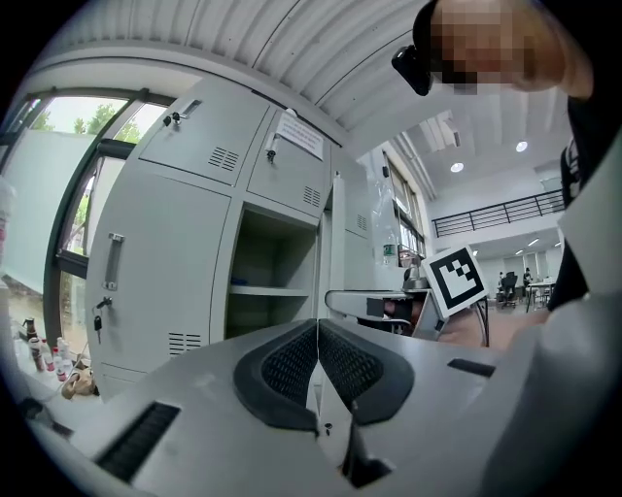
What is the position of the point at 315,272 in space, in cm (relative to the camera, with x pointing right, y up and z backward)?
(0.8, -7.7, -46.0)

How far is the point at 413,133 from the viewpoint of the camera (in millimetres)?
3146

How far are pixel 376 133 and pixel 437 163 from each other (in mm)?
4866

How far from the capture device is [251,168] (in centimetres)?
35.8

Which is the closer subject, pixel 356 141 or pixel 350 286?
pixel 350 286

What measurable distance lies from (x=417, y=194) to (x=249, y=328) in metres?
6.68

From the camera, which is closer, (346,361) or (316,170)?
(346,361)

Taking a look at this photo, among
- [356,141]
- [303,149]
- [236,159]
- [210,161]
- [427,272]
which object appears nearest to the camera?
[427,272]

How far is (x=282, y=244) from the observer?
0.71m

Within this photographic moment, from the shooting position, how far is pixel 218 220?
0.29m

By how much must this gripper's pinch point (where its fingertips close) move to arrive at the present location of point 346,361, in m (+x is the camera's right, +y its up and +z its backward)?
(0.012, -0.015, 0.036)

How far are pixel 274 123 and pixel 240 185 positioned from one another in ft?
1.01

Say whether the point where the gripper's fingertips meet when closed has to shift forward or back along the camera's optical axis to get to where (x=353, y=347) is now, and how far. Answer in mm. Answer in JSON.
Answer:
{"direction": "back", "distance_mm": 39}

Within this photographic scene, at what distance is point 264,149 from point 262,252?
19.24 inches

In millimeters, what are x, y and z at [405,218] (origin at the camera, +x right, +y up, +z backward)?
(2320, 733, -3284)

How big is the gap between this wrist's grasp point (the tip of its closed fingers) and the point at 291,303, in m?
0.47

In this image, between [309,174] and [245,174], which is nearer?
[245,174]

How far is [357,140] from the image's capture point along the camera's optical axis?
1.36 metres

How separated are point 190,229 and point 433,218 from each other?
22.832 ft

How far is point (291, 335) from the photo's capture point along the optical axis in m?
0.08

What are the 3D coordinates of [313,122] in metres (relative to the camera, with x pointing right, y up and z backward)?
(0.005, 1.268, -1.216)

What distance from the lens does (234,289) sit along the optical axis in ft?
1.02

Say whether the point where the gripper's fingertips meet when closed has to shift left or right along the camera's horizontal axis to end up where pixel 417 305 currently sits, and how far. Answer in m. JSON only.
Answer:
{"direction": "right", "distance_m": 0.109}

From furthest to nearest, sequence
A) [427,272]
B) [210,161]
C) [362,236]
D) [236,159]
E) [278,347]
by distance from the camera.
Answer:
[362,236] > [236,159] > [210,161] > [427,272] > [278,347]

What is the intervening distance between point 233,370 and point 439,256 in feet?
0.63

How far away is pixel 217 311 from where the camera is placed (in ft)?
0.87

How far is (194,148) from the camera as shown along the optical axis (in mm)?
264
